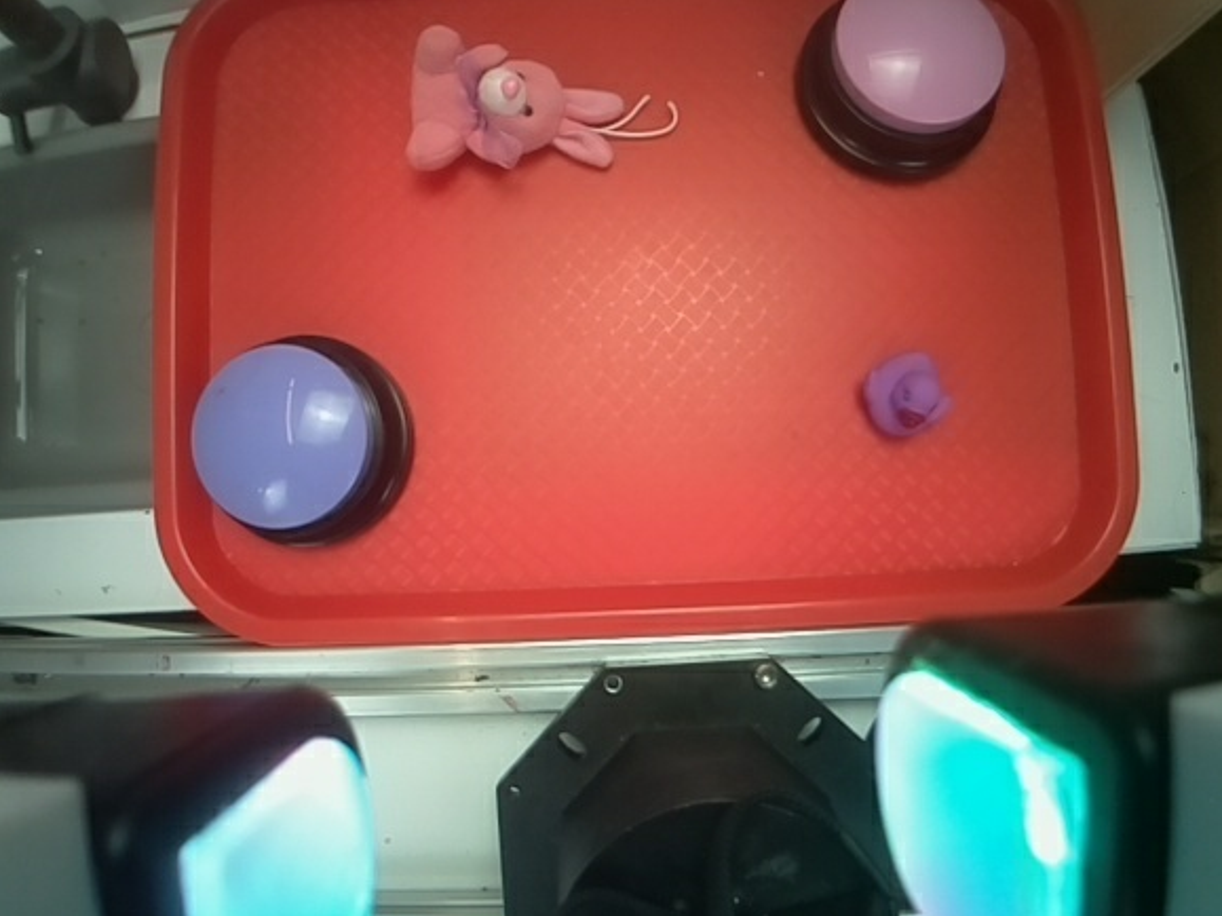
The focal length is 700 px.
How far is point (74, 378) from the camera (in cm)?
32.8
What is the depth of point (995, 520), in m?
0.317
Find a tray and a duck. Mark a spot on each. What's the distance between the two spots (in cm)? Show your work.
Tray: at (625, 283), depth ≈ 32.1 cm
Duck: at (906, 395), depth ≈ 30.2 cm
Difference in the image plane ≈ 13.4 cm
Depth difference = 32.1 - 30.2 = 1.9 cm
Total distance = sqrt(difference in the image plane^2 + depth difference^2) = sqrt(13.4^2 + 1.9^2) = 13.5 cm
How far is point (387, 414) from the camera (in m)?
0.297
